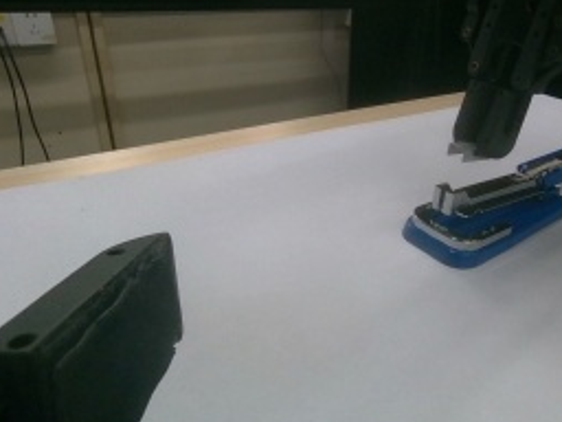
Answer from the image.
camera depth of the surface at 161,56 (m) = 1.40
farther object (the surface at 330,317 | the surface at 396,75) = surface at 396,75
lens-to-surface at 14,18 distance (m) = 1.21
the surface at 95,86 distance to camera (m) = 1.35
